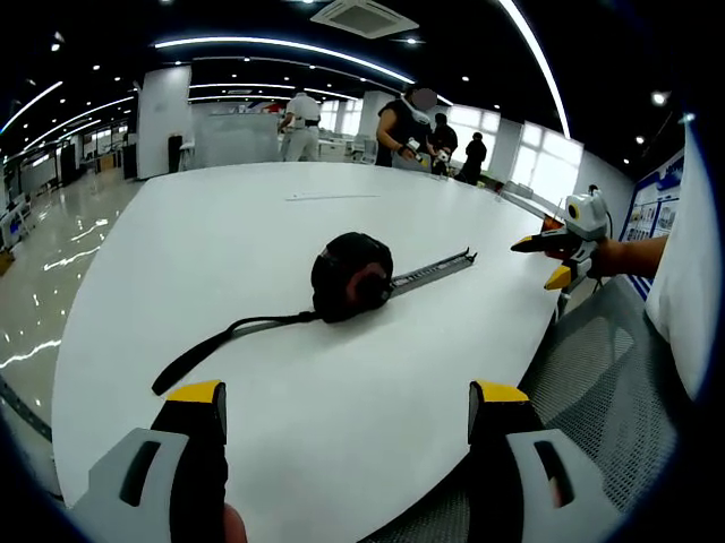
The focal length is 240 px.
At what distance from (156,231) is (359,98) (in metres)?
7.10

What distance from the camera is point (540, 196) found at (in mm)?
4014

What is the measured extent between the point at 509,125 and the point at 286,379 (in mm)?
6422

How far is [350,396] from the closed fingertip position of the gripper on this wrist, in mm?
75

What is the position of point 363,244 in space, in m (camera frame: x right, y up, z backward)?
(0.005, 0.028, -0.223)

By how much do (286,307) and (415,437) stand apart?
18.3 cm

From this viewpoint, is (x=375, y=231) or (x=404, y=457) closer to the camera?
(x=404, y=457)

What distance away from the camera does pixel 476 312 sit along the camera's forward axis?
30.1 cm

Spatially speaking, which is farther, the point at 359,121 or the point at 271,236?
the point at 359,121

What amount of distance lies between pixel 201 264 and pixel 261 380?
20.5cm

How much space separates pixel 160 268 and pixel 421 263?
1.351 ft

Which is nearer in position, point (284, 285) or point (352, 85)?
point (284, 285)

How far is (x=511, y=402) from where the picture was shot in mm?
79

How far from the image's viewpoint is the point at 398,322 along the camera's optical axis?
0.862ft

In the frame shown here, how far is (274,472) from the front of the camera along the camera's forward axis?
0.373 feet

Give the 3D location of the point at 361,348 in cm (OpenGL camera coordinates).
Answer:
(0.5, -7.1, -22.4)

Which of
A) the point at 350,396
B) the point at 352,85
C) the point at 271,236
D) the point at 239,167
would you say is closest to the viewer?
the point at 350,396

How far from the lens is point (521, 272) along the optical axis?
1.492 ft

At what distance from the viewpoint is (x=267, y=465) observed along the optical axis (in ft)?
0.38

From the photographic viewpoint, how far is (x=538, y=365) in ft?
0.79

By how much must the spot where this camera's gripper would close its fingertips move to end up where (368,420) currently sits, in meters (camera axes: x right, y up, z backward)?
(0.005, -0.054, -0.047)

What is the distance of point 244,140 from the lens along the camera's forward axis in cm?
93.0

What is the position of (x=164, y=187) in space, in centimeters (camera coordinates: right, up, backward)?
(-64.6, 29.7, -57.4)

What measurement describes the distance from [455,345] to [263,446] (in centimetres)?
21.5

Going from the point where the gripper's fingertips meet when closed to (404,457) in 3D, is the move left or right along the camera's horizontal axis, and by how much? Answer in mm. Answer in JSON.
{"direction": "right", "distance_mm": 32}

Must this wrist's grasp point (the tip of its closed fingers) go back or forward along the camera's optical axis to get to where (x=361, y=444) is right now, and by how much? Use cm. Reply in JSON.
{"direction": "forward", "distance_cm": 2.9}

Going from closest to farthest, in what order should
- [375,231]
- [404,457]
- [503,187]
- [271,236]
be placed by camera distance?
[404,457], [271,236], [375,231], [503,187]
